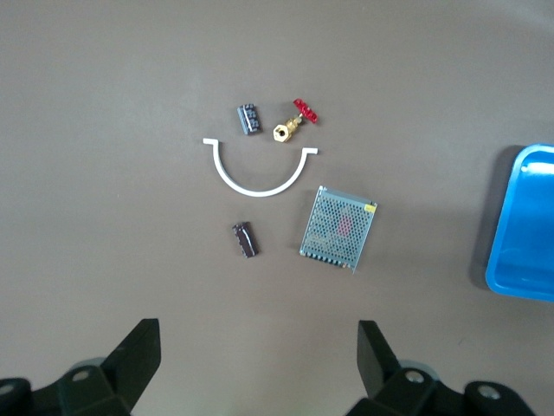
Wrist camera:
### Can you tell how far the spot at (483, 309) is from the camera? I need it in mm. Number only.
627

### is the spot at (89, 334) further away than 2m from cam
No.

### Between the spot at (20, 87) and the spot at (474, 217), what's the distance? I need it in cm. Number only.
85.1

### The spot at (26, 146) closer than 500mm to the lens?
No.

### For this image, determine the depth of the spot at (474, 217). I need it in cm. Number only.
60.1

